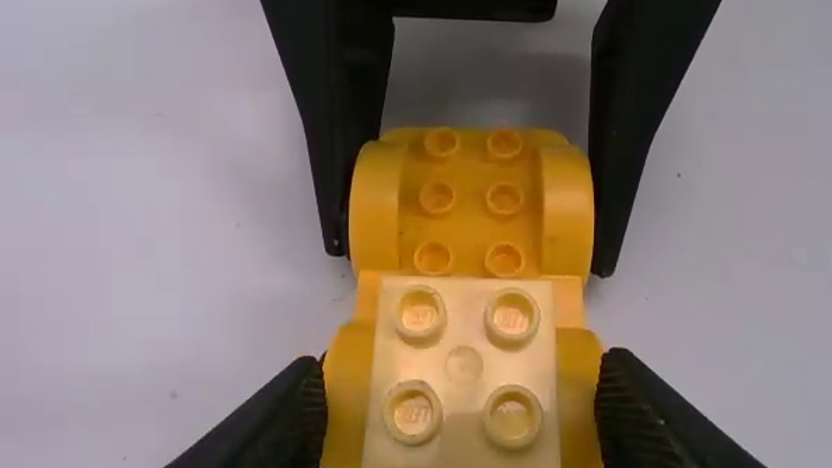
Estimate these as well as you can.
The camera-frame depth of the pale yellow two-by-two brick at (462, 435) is 91 mm.
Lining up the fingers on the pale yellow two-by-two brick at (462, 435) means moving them 0 mm to the left and 4 mm down.
